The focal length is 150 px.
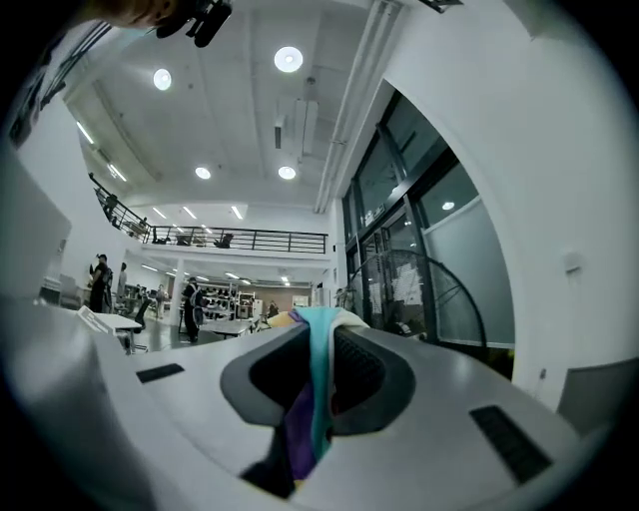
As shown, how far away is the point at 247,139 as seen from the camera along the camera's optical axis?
3586mm

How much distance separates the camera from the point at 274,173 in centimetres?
484.6

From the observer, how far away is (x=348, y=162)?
3.590 metres

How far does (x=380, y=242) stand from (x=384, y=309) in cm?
116.3

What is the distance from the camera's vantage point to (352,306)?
115.02 inches

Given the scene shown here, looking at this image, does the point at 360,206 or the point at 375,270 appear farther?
the point at 360,206

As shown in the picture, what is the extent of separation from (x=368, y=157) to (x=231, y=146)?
4086 millimetres

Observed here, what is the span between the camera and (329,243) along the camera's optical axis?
5352 millimetres

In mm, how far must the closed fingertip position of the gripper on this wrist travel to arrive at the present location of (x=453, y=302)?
1749

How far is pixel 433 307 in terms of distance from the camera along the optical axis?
1.373 meters

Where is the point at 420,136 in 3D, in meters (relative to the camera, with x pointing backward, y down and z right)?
(-1.626, -1.615, 1.412)

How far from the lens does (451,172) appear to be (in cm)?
125.8

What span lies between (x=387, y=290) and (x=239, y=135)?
539.0cm

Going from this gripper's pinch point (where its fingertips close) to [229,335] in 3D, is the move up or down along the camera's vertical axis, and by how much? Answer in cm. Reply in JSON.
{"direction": "down", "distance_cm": 117.9}

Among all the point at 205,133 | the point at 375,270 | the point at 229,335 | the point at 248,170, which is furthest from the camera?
the point at 248,170

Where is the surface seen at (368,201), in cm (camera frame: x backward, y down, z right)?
(-340.0, -113.7, 111.1)

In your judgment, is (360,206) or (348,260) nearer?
(360,206)

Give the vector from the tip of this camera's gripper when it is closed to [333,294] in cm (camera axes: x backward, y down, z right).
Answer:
(-434.5, 133.8, 37.1)

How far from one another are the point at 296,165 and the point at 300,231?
2392 mm

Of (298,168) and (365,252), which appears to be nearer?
(365,252)

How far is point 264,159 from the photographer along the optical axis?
4285 mm

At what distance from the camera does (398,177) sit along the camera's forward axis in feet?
6.799

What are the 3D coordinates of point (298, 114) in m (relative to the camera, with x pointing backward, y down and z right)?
(-2.946, -3.303, -0.586)

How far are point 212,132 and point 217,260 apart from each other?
415.1 centimetres

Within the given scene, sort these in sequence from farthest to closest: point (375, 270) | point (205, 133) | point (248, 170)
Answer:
point (248, 170)
point (205, 133)
point (375, 270)

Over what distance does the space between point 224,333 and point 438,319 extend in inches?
106.44

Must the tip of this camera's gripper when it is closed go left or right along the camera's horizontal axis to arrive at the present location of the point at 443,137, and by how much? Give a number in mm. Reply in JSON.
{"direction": "right", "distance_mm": 1056}
